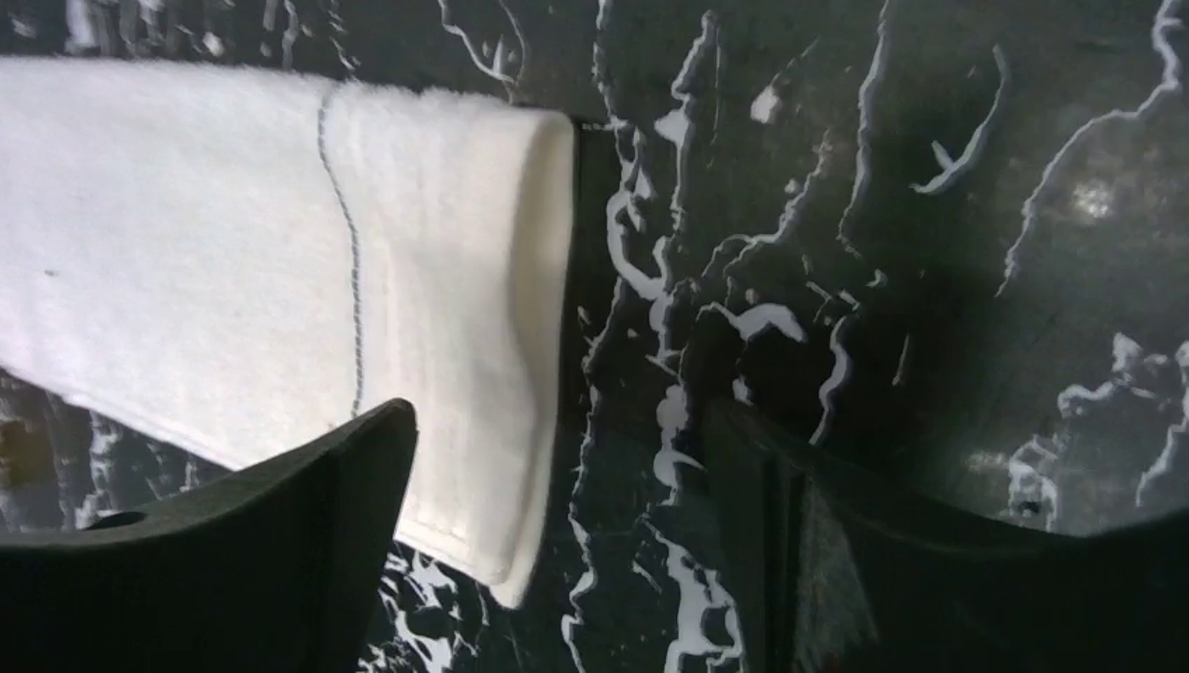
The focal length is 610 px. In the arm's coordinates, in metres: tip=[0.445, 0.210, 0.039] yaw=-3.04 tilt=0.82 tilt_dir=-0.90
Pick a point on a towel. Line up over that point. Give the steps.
Towel: at (286, 234)
Where the gripper would land: (606, 388)
Gap right in the image ≈ -0.125 m
Gap up in the image ≈ 0.041 m
Image right, in the arm's axes = (cos(yaw), sin(yaw)) = (cos(-3.04), sin(-3.04)) = (-0.995, -0.101)
Image up, in the arm's axes = (-sin(yaw), cos(yaw)) = (0.101, -0.995)
Move = gap right × image right + gap up × image up = -0.125 × (-0.995, -0.101) + 0.041 × (0.101, -0.995) = (0.129, -0.028) m
Target = tip + move = (0.445, 0.210) + (0.129, -0.028) = (0.574, 0.182) m
Distance to move = √(0.129² + (-0.028)²) = 0.132 m
Lined up already (within 0.02 m)? 0.132 ≥ 0.02, so no
